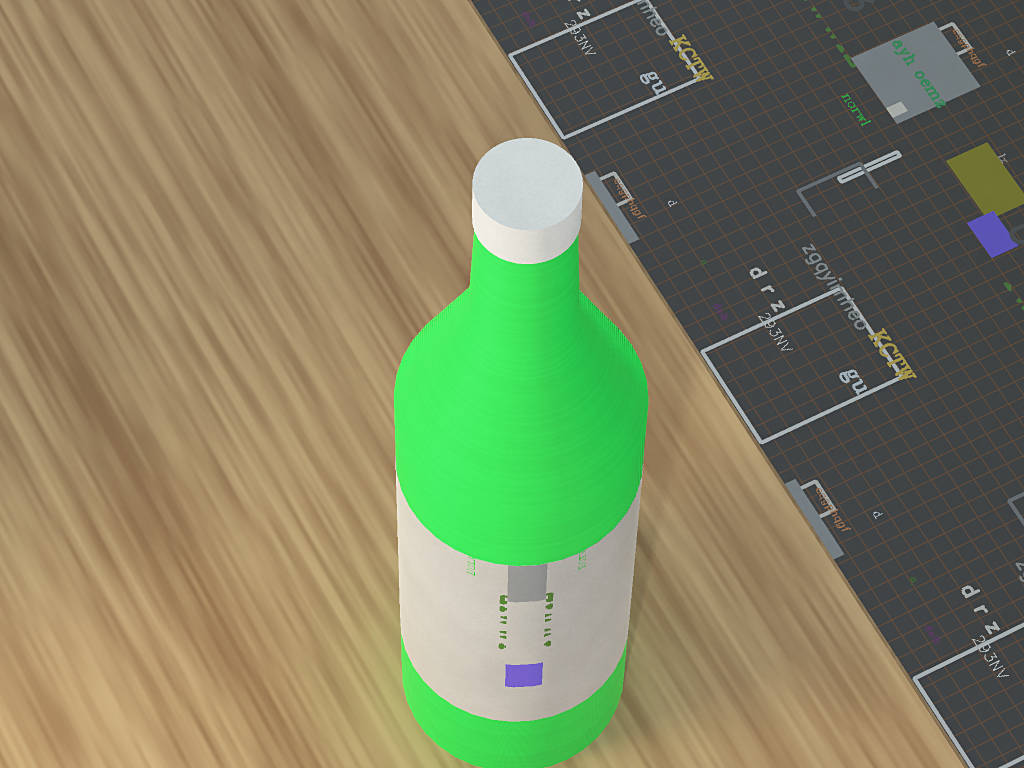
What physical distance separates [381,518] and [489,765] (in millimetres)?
103

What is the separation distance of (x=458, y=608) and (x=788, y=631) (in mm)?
167

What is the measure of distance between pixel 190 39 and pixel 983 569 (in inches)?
35.51

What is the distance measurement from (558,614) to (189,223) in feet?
0.910

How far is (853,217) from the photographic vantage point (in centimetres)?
228.0

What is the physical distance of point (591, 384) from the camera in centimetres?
105.8

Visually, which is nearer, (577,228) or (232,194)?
(577,228)

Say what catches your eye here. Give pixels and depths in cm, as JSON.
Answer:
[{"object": "bottle", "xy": [518, 483], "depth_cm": 106.7}]

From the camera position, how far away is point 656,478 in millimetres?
1291

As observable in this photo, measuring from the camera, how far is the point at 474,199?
992mm

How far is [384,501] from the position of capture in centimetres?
128.5

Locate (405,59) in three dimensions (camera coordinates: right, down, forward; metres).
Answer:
(-0.040, -0.122, 1.381)

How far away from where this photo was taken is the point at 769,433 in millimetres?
2201

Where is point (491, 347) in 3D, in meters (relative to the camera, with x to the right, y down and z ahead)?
(-0.006, -0.010, 1.041)

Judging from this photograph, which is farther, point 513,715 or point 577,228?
point 513,715

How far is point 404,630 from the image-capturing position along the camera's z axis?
1201 mm

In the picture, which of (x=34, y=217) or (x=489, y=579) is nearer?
(x=489, y=579)

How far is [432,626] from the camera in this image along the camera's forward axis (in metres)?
1.163
